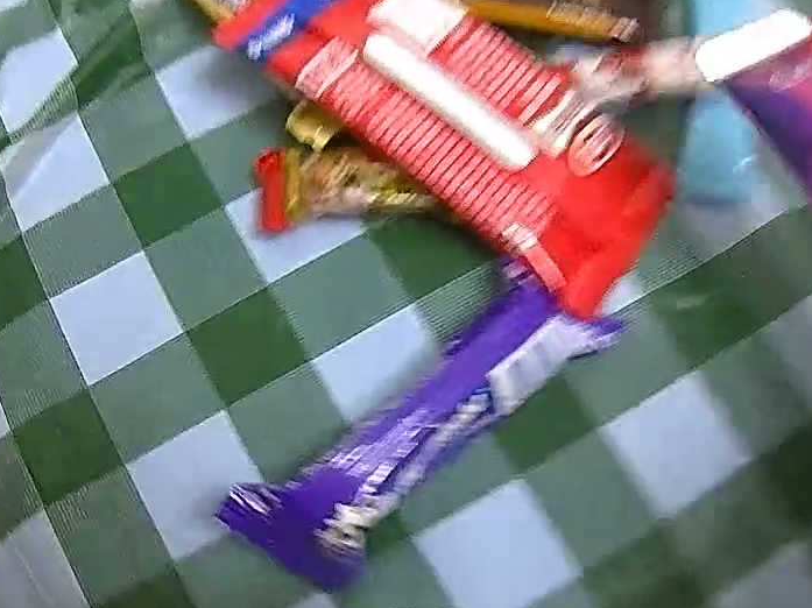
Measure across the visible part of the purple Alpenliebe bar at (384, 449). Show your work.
True span ≈ 10.1 cm
Endpoints: (267, 556), (551, 298)
Span in the image = sqrt((551 - 267)^2 + (556 - 298)^2) = 384 px
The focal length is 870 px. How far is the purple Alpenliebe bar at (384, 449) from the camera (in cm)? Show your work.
Depth = focal length * true span / span in the image = 870 * 10.1 / 384 = 22.9 cm
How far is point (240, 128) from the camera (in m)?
0.258
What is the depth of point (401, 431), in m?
0.216
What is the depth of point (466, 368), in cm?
22.2
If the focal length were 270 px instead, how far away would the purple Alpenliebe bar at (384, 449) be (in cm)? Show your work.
Depth = focal length * true span / span in the image = 270 * 10.1 / 384 = 7.1 cm
